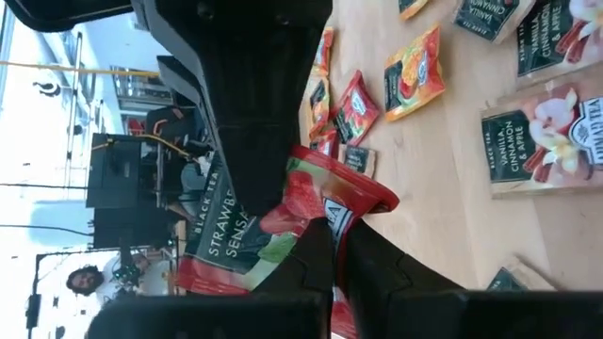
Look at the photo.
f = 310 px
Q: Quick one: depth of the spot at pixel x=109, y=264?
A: About 2661 mm from the camera.
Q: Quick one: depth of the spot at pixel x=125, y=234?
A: About 2571 mm from the camera.
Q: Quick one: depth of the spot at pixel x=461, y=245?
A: About 222 mm from the camera.
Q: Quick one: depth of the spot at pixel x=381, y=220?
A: About 301 mm from the camera.
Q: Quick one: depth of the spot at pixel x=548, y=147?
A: About 167 mm from the camera.
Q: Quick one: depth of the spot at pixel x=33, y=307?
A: About 2418 mm from the camera.
